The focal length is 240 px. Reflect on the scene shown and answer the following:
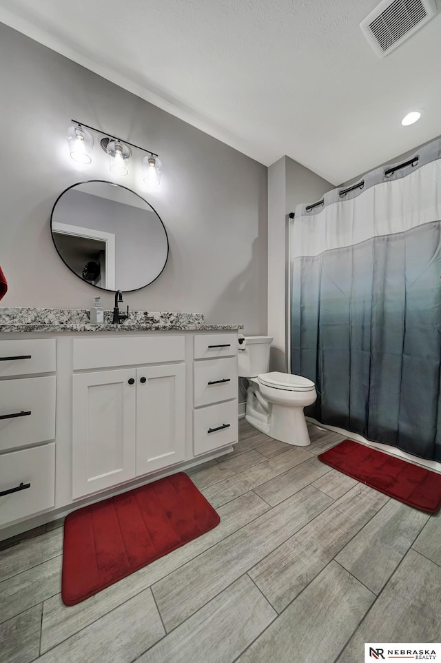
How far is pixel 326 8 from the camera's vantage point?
1.20 meters

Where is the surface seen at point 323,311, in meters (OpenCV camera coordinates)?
(0.85, -0.16, 1.98)

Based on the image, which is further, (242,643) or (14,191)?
(14,191)

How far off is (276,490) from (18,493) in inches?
44.8

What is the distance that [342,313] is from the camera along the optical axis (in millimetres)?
1872

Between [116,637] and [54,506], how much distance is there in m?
0.53

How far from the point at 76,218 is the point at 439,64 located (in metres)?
2.33

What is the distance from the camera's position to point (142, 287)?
1625 mm

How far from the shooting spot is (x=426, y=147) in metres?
1.43

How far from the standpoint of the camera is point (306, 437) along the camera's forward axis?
1.71 meters

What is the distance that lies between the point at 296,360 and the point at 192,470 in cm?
125

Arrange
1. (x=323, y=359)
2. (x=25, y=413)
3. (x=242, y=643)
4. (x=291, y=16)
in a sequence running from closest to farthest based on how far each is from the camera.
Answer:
(x=242, y=643), (x=25, y=413), (x=291, y=16), (x=323, y=359)

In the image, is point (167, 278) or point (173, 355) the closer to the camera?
point (173, 355)

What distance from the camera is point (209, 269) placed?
196 centimetres

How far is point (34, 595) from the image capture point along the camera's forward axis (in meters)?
0.78

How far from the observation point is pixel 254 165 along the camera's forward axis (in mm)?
2236

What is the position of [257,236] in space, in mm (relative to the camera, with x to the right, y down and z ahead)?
(346, -888, 2262)

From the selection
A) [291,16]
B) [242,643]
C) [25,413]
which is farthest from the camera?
[291,16]

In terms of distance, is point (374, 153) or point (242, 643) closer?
point (242, 643)

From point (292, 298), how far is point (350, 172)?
1481mm

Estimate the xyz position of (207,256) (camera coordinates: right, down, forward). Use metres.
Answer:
(-0.11, -0.61, 1.94)

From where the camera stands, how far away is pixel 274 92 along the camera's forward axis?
1.61 metres

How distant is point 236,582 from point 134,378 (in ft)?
2.80
